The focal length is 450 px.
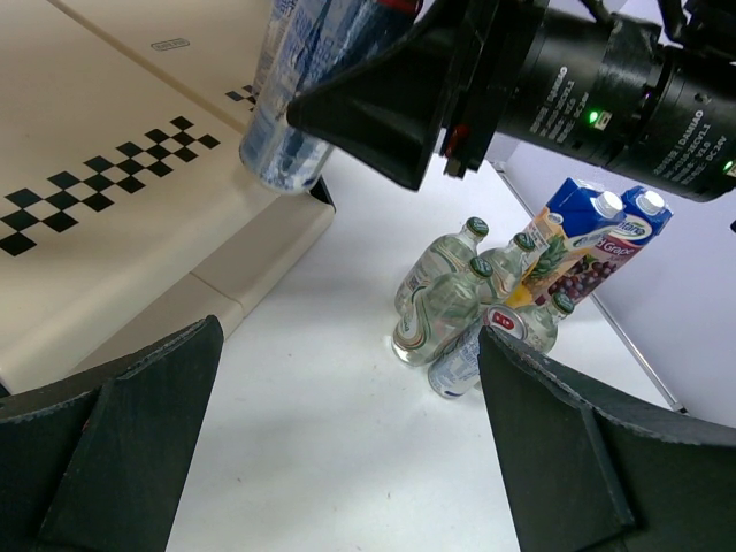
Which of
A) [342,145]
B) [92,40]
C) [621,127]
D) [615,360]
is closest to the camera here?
[621,127]

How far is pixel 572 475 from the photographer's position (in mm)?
82

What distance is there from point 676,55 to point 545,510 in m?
0.189

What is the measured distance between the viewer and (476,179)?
943 millimetres

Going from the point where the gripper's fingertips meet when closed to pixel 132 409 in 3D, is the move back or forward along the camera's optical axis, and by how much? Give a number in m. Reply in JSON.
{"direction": "back", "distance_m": 0.055}

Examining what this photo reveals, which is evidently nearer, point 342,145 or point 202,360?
point 202,360

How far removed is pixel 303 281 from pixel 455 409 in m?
0.250

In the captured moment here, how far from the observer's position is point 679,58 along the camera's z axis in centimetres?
18.3

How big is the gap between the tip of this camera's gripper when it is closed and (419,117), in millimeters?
109

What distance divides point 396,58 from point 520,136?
6.8 cm

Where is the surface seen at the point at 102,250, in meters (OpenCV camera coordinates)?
(-0.141, -0.015, 0.238)

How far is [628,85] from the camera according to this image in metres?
0.182

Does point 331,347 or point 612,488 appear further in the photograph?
point 331,347

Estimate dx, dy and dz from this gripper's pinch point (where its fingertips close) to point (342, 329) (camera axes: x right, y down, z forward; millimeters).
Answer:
(-24, 45, 409)

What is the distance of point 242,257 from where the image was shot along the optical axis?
0.534m

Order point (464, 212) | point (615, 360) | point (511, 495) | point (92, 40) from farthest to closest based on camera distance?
point (464, 212), point (615, 360), point (92, 40), point (511, 495)

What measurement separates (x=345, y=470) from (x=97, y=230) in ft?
1.067

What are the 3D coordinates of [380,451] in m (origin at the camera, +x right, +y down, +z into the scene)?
(0.015, 0.183, 0.477)

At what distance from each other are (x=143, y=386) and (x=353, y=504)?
15.26 inches

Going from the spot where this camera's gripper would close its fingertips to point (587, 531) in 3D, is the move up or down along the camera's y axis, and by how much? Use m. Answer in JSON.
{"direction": "down", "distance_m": 0.026}

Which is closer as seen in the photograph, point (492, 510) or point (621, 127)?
point (621, 127)

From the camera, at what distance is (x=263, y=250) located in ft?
1.820

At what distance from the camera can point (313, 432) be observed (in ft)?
1.512

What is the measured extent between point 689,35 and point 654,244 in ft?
2.433

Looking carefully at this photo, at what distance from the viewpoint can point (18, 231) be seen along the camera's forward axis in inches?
8.88

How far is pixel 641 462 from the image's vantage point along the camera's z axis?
61 mm

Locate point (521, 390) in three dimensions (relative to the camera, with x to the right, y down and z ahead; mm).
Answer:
(38, 27, 108)
